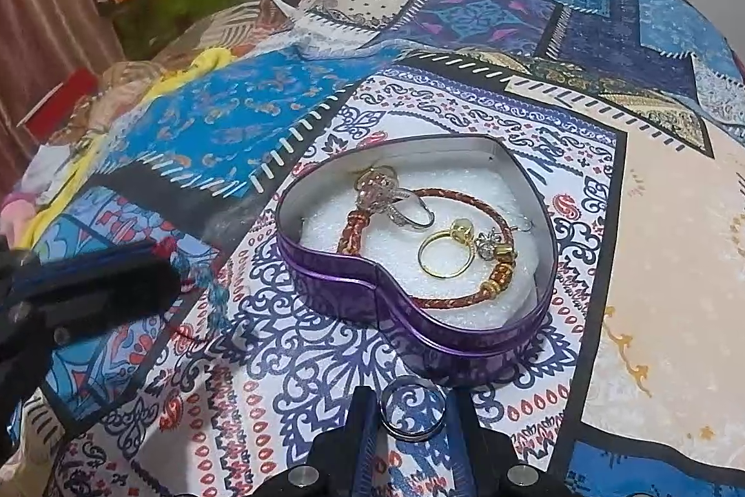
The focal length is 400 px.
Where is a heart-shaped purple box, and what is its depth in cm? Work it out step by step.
Pixel: (347, 287)
Edges: (299, 295), (552, 234)
Apparent size = sqrt((552 - 299)^2 + (295 - 234)^2) = 260 px
Real size: about 9.2 cm
Depth = focal length * real size / apparent size = 400 * 9.2 / 260 = 14.2 cm
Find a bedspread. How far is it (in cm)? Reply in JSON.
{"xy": [692, 371], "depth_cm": 13.1}
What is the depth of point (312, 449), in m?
0.09
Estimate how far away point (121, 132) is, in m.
0.29
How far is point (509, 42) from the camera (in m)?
0.38
